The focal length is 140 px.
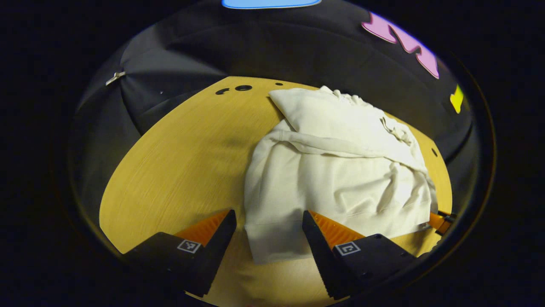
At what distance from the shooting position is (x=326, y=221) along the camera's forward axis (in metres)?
0.115

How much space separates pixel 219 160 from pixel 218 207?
83 millimetres

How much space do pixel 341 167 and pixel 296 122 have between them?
0.123 metres

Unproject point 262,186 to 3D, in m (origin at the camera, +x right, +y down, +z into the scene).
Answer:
(-0.012, 0.045, 0.170)

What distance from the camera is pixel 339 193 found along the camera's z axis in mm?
163

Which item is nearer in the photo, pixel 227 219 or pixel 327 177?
pixel 227 219

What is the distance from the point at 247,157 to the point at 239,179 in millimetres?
41

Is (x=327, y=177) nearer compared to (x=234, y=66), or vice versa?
(x=327, y=177)

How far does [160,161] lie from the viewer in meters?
0.192

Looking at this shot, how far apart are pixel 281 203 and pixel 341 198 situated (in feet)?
0.265

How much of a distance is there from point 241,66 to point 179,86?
32.6cm

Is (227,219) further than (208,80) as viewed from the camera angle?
No

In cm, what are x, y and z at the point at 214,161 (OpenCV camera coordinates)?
(-8.9, 1.0, 20.1)

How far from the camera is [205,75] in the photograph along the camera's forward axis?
0.427 metres

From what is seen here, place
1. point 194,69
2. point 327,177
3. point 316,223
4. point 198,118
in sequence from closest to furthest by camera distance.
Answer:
point 316,223
point 327,177
point 198,118
point 194,69

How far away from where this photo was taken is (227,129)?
0.817ft

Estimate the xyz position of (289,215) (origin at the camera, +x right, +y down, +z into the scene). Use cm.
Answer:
(2.2, 8.3, 14.9)

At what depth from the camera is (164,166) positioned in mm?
186

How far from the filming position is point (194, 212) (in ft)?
0.482

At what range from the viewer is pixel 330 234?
90 millimetres

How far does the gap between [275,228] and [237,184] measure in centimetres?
8.3

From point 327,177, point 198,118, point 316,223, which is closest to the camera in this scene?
point 316,223

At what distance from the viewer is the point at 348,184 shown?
0.173 meters
